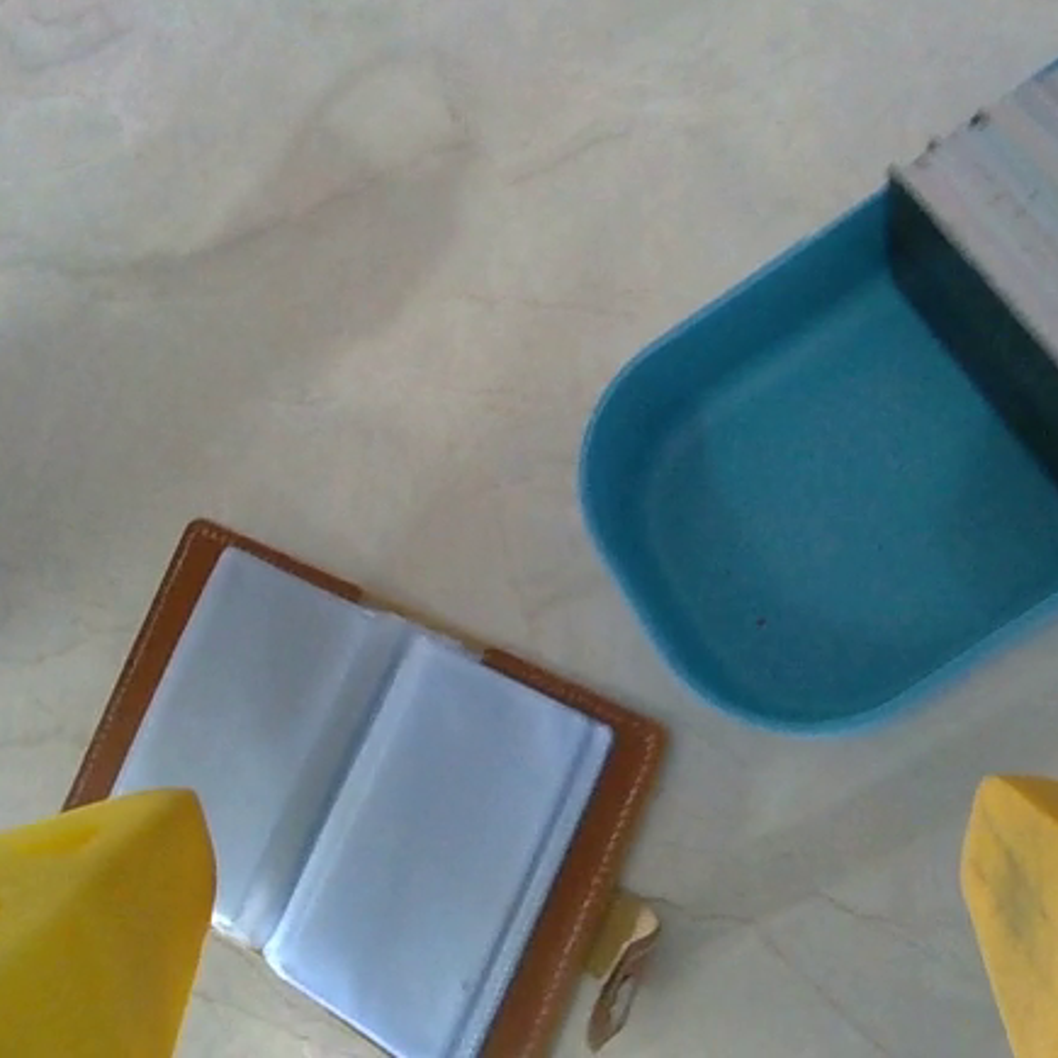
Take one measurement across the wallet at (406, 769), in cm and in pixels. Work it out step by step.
Physical size ~ 9.9 cm
Endpoints: (308, 992), (464, 641)
Size in the image = sqrt((464 - 308)**2 + (992 - 641)**2) = 384 px
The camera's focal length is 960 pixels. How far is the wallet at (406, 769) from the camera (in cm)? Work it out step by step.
Distance from the camera = focal length * physical size / size in the image = 960 * 9.9 / 384 = 24.8 cm
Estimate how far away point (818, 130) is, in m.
0.288
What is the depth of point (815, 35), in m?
0.299
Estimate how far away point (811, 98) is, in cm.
29.2
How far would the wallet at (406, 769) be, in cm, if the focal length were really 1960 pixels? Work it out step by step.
Distance from the camera = focal length * physical size / size in the image = 1960 * 9.9 / 384 = 50.5 cm
